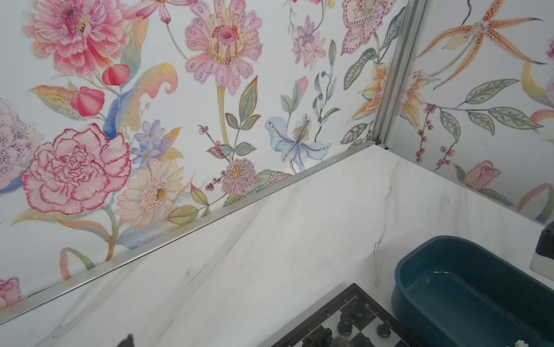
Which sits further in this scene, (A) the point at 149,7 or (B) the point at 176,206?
(B) the point at 176,206

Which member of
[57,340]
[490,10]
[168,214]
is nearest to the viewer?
[57,340]

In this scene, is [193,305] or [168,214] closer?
[193,305]

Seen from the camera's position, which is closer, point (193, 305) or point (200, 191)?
point (193, 305)

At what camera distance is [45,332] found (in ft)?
1.169

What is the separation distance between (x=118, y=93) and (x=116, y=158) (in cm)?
9.8

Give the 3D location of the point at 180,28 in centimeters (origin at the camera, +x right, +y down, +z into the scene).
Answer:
(-14.6, -20.3, 42.6)

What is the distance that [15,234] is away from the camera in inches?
14.60

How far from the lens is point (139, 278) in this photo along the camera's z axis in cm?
44.1

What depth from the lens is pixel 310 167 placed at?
0.765 m

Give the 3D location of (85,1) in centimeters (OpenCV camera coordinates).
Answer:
(-23.7, -19.8, 33.4)

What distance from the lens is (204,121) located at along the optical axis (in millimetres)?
520

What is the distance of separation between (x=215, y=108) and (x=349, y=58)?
350 mm

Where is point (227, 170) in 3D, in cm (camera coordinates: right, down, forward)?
(-10.8, -0.6, 60.3)

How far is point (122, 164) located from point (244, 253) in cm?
25.2

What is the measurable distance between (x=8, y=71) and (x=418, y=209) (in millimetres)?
708

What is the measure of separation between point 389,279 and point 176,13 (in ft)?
1.647

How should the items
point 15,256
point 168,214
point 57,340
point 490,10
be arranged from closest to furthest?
1. point 57,340
2. point 15,256
3. point 168,214
4. point 490,10

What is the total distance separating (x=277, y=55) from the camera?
568mm

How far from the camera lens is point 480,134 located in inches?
28.58

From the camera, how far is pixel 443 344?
35.9 centimetres

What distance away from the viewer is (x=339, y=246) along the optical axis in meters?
0.532

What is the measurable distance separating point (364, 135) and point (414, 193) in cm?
25.3
